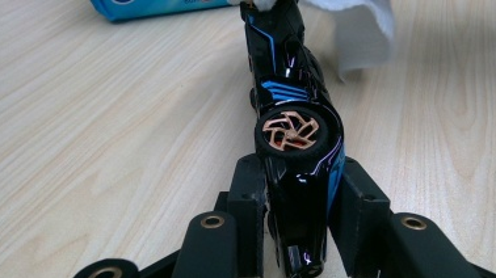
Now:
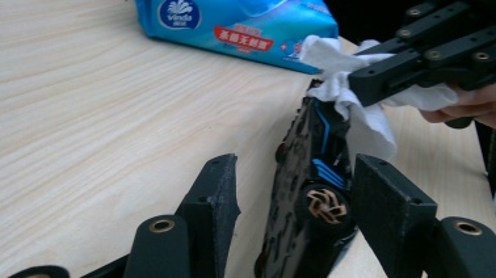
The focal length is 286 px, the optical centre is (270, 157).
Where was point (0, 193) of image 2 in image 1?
out of view
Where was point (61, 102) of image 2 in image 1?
[37, 108]
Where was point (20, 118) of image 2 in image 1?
[4, 132]
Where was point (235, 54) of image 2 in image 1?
[201, 6]
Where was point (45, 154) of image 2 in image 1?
[27, 156]
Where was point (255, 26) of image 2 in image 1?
out of view
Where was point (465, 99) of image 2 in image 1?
out of view
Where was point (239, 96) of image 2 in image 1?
[211, 46]
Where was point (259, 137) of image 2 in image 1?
[235, 79]
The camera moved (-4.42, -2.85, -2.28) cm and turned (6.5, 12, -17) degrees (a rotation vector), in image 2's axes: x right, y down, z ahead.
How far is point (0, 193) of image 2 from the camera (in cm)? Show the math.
In image 1: out of view, so can't triangulate
Depth ≈ 13.6 cm
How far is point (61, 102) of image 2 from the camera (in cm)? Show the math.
In image 1: (37, 108)
Lens distortion: small
Without the rotation = (37, 108) rotated by (-6.5, -12, 17) degrees = (-47, 46)
Disparity in x = -47 − 61 = -108 px
Pixels from centre = -47 − 270 = -317 px
Depth = (focal length × move right − pixels from centre × move ahead) / disparity = (286 × (-4.42) − (-317) × (-2.28)) / (-108) = (-1264.12 − 722.76) / (-108) = -1986.88 / (-108) = 18.4 cm
